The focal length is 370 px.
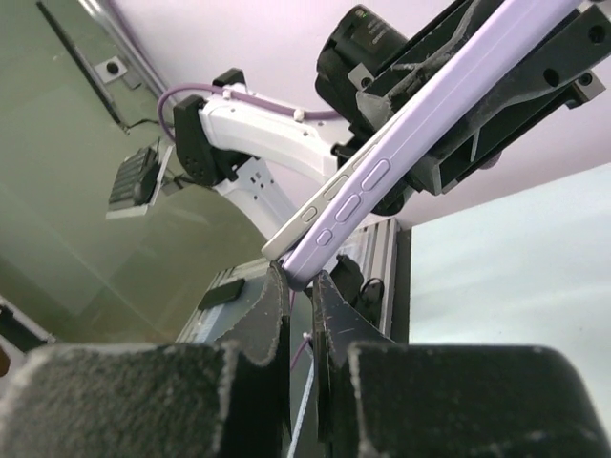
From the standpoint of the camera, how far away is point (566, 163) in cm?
69.1

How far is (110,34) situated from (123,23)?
3.6 cm

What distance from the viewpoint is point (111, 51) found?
30.12 inches

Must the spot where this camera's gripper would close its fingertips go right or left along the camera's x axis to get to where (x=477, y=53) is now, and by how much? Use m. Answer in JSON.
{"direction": "right", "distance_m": 0.050}

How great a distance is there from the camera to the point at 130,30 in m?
0.751

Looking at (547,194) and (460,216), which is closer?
(547,194)

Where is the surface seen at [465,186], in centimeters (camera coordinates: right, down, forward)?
(32.0, -9.3, 76.5)

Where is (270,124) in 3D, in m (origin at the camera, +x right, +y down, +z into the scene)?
(-0.039, -0.106, 0.370)

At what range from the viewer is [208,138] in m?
0.425

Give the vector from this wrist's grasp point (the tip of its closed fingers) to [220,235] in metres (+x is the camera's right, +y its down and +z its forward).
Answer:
(-0.266, -0.007, 0.965)

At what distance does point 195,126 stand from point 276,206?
0.152m

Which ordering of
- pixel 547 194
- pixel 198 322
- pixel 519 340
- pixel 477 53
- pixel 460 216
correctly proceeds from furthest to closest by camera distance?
pixel 198 322, pixel 460 216, pixel 547 194, pixel 519 340, pixel 477 53

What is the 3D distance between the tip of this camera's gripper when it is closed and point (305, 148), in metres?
0.217

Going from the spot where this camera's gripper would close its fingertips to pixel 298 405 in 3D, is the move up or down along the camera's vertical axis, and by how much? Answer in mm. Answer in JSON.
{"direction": "down", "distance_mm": 20}

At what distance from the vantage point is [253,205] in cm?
49.4

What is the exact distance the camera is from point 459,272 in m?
0.600

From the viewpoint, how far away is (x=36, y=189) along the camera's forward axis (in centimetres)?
98.0

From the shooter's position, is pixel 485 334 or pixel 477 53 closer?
pixel 477 53

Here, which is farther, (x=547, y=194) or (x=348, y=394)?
(x=547, y=194)

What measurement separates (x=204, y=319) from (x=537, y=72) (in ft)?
3.166

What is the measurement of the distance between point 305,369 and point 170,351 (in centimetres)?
7.6

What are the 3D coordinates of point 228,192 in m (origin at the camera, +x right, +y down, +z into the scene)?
(-0.104, -0.051, 0.478)

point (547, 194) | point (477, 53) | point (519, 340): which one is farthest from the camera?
point (547, 194)

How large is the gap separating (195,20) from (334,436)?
80.1cm

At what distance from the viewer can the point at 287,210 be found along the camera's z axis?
52.5 cm

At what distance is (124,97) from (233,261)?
54.4 cm

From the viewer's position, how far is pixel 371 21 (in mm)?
268
